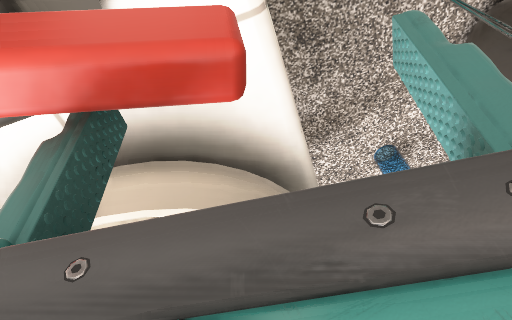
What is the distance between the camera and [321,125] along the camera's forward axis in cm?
123.1

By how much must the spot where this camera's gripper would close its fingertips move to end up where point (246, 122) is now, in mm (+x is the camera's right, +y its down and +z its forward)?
(-4, 5, 131)

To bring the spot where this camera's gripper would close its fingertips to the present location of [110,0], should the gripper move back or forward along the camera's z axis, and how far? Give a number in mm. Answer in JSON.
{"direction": "forward", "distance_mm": 66}

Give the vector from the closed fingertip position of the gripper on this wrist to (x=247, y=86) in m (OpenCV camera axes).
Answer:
(-0.003, -0.017, 0.112)

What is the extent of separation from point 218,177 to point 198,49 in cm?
16.1

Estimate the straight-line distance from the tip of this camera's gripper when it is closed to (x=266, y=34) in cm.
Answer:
10.4

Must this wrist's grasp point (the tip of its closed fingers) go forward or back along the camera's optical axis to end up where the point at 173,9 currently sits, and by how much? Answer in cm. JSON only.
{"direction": "back", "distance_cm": 2.6}

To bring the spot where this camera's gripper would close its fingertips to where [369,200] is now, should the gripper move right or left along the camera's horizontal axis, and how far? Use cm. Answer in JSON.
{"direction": "right", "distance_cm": 2.1}

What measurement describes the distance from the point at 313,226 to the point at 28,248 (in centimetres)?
5.3

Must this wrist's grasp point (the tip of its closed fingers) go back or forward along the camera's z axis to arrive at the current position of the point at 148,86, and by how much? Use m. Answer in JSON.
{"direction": "back", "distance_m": 0.040}

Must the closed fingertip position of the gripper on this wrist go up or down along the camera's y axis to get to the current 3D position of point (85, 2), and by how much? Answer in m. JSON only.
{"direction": "up", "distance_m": 0.043}

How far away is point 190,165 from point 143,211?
0.056 meters

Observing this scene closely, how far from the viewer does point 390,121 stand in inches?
49.68

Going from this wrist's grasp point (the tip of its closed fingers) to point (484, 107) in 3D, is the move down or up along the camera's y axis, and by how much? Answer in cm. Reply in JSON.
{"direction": "down", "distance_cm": 2.0}

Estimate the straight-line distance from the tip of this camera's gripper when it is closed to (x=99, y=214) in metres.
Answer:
0.129

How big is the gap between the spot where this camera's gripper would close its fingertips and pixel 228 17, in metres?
0.032

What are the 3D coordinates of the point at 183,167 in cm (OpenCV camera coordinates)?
(-4.9, 0.5, 26.4)

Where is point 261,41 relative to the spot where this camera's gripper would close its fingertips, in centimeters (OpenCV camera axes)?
(0.6, -4.1, 9.4)

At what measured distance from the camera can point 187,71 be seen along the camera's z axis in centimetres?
10.8

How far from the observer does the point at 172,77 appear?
0.355ft
